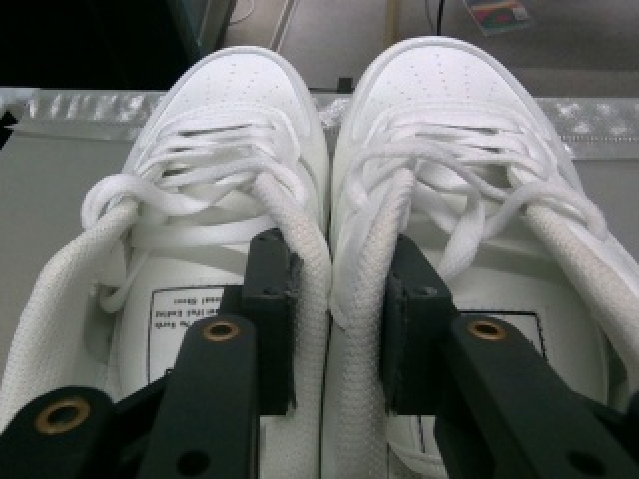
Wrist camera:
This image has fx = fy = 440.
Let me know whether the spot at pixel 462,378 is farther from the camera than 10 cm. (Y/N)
N.
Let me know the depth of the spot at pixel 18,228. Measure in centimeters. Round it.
About 28 cm.
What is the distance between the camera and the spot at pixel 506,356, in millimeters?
About 65 mm.
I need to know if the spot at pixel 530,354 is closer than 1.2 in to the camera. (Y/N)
N.
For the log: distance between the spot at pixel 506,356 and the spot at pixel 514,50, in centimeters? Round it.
About 171 cm.
